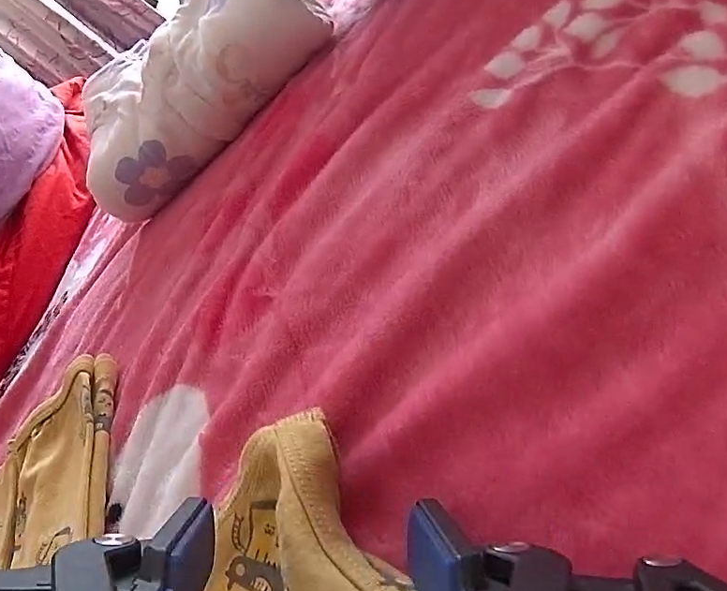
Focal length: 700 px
camera depth of the point at (632,302) = 14.7 centimeters
measured depth of the point at (458,320) = 18.4 centimeters
the point at (407,505) depth from viewpoint = 15.9 centimeters
the point at (2,211) range from camera = 66.5 centimeters
depth of the point at (268,51) = 40.0 centimeters
Euclidean distance the point at (458,320) to the point at (708,76) = 9.8 centimeters
